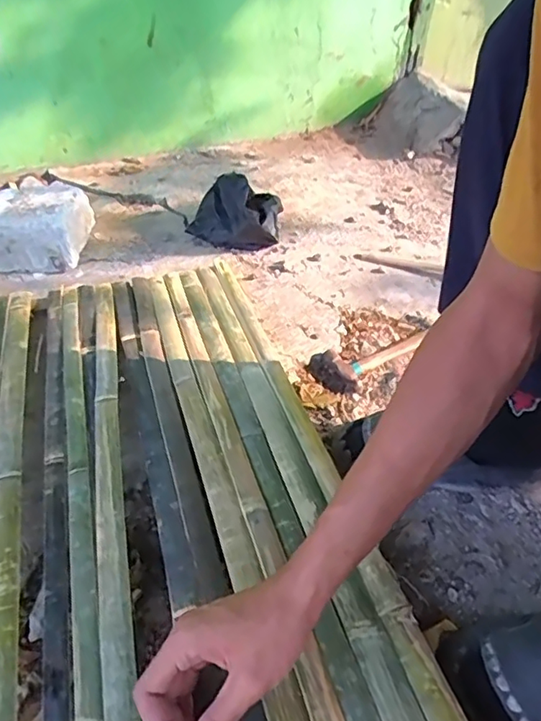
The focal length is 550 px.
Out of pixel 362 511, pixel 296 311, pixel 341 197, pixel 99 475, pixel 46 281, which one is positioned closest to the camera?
pixel 362 511

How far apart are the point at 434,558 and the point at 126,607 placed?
325 mm

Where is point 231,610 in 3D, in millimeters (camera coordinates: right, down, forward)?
(-28, 181, 399)

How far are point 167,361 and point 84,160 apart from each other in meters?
0.887

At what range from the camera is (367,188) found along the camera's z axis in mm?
1400

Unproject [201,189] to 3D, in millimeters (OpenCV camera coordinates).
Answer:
(-169, -416, 1347)

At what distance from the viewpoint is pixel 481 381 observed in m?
0.431

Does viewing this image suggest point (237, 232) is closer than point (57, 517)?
No

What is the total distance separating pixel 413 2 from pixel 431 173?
49.5cm

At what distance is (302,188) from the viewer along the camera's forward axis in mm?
1373

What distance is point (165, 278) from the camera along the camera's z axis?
1.011 m

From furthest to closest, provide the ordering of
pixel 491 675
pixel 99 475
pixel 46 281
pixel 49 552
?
pixel 46 281
pixel 99 475
pixel 49 552
pixel 491 675

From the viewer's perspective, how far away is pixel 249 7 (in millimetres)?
1365

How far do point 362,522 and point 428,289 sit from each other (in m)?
0.715

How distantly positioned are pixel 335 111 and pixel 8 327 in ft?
3.818

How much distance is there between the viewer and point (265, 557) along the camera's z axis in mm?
529

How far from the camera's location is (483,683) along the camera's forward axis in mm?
484

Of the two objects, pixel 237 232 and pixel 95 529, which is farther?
pixel 237 232

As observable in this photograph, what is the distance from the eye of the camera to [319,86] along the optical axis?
154.3cm

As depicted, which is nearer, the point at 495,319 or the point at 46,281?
the point at 495,319

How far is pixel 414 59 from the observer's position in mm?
1610

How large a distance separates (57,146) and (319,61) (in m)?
0.728

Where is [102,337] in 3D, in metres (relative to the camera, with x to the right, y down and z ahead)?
(-0.255, -0.034, 0.838)
